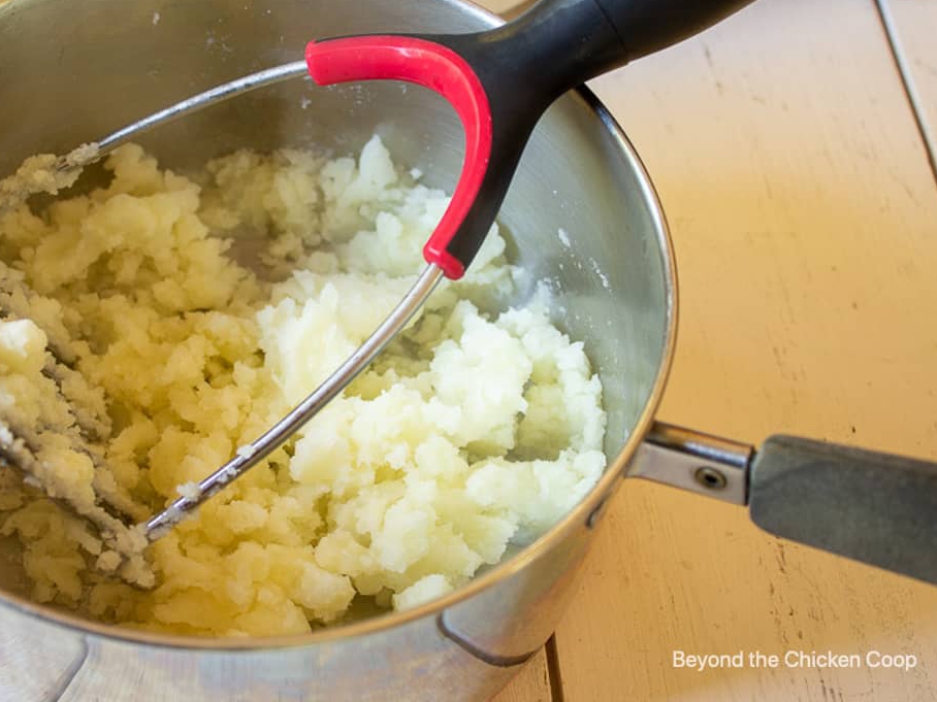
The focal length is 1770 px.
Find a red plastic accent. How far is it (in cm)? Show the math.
Pixel: (434, 79)
Edge pixels: (376, 34), (464, 272)
Size in the image = √((464 - 376)² + (272 - 34)²) = 254 px
Actual size ≈ 5.8 cm
Depth = focal length · actual size / size in the image = 1770 · 5.8 / 254 = 40.4 cm
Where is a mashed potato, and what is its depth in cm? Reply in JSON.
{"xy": [236, 367], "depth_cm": 44.7}
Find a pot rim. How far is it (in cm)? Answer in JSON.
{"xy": [168, 639], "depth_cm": 33.6}
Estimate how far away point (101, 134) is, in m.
0.481
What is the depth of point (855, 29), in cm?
52.6
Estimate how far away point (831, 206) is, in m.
0.491
